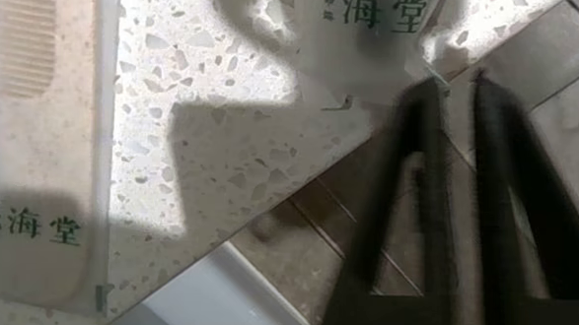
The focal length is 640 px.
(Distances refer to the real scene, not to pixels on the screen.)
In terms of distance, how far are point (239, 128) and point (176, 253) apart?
45 mm

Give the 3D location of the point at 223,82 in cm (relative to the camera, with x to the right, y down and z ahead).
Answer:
(-1.6, -2.1, 17.2)

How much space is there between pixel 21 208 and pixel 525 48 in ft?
3.033

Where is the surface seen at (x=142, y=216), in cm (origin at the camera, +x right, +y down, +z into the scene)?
(-4.0, 1.5, 19.3)

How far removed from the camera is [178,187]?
18.7cm

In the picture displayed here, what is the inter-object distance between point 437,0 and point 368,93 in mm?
27

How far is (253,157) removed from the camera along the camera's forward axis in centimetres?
17.9

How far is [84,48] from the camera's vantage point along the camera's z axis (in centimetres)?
17.1

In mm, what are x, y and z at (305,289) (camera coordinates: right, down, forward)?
(15, 98, 510)

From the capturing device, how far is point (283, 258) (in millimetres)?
506

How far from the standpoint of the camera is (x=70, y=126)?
0.181 metres

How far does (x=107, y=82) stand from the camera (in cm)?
17.6

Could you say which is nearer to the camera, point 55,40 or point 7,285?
point 55,40

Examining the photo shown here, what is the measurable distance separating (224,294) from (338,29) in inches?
14.36

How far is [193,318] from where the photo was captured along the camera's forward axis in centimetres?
49.2

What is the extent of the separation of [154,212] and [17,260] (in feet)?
0.140

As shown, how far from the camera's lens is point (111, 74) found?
175 millimetres

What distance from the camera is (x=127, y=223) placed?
0.637 ft

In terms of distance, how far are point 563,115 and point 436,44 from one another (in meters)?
0.957
